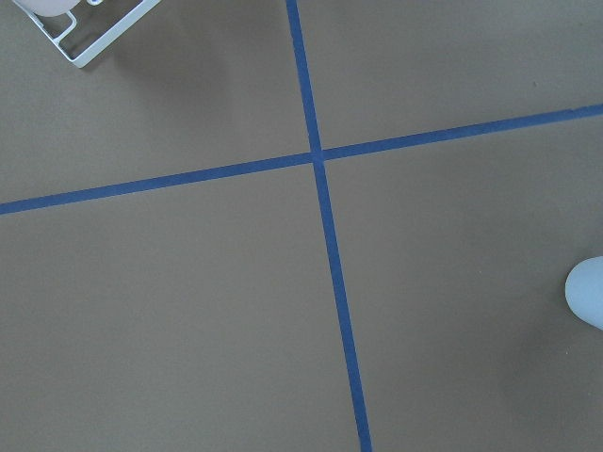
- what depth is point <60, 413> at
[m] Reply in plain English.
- The distance between the lens and point <60, 413> is 0.392 m.
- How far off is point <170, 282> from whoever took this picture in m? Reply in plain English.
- Point <170, 282> has a depth from the camera of 0.396 m.
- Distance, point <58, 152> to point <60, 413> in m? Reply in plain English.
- Taking depth into account, point <58, 152> and point <60, 413> are 0.238 m apart.
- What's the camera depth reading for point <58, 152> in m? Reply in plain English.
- The camera sees point <58, 152> at a depth of 0.405 m.
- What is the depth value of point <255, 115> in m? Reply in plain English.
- Looking through the camera, point <255, 115> is about 0.402 m away.
